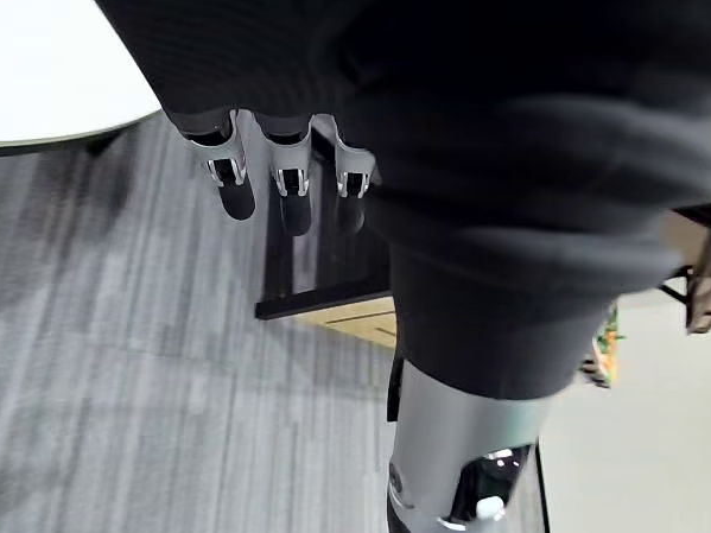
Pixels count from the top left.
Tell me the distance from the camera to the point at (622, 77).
~4 centimetres
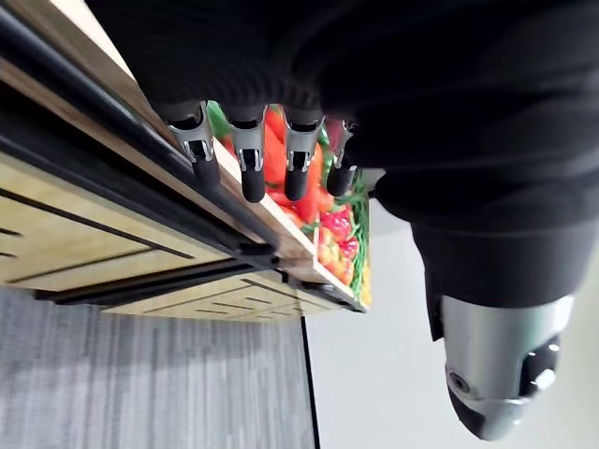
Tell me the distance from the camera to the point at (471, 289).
~8 centimetres
